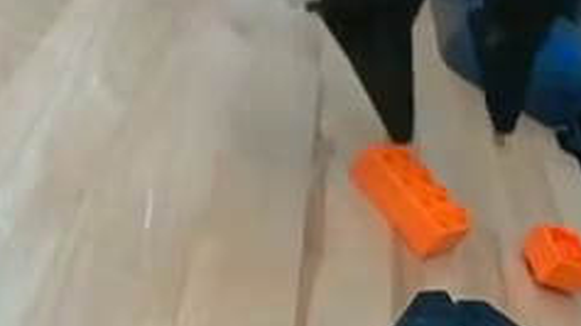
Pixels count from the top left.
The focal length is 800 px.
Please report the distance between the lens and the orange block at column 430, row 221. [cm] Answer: Roughly 40.9 centimeters.
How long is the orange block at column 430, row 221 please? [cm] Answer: I make the orange block at column 430, row 221 about 7.1 centimeters.
